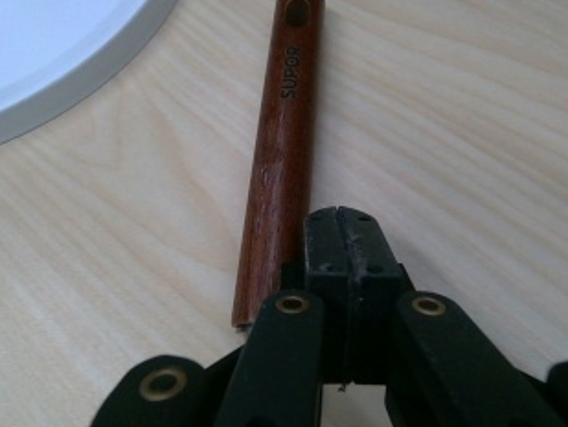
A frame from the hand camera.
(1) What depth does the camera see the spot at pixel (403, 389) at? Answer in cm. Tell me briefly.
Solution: The camera is 6.9cm from the spot at pixel (403, 389).
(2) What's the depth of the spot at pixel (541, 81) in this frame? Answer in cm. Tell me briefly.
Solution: It's about 13.7cm away.
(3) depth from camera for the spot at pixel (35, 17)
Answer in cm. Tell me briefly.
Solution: 15.6cm or so.
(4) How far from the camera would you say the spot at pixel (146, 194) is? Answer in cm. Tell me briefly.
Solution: Around 13.4cm.
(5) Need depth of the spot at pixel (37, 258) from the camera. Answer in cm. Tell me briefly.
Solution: About 12.8cm from the camera.
